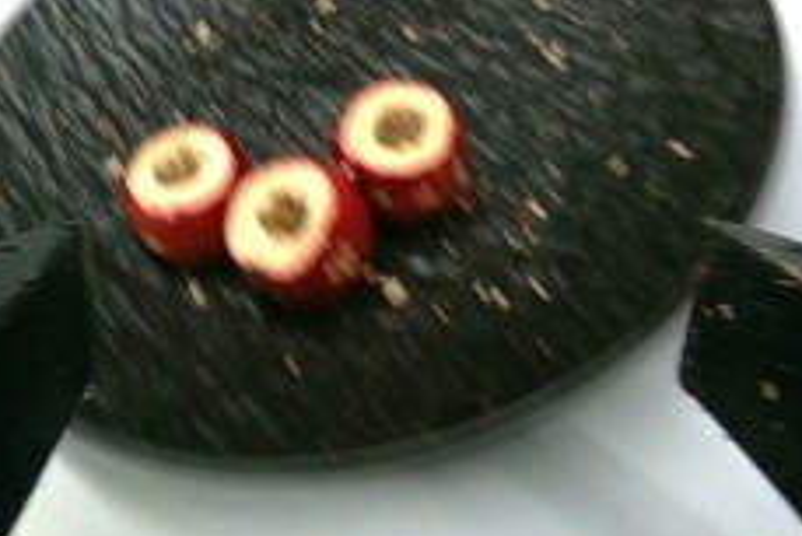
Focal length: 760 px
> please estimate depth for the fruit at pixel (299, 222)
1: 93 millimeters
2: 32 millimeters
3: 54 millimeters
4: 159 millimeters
4
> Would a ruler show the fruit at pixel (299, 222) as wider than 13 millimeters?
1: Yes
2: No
1
